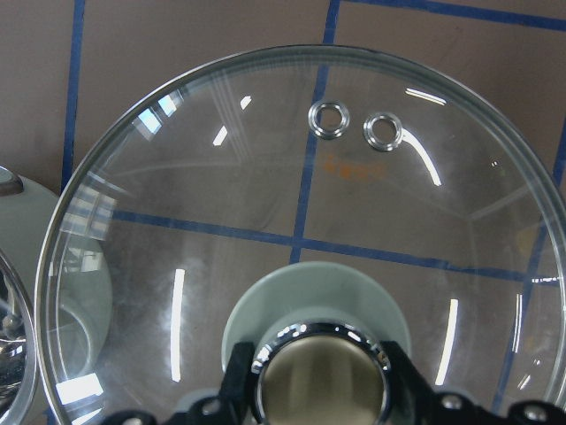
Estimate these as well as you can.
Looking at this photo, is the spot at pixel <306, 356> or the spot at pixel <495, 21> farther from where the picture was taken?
spot at pixel <495, 21>
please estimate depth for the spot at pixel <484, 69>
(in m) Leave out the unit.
0.382
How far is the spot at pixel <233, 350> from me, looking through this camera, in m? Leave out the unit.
0.148
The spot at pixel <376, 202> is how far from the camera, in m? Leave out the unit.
0.407
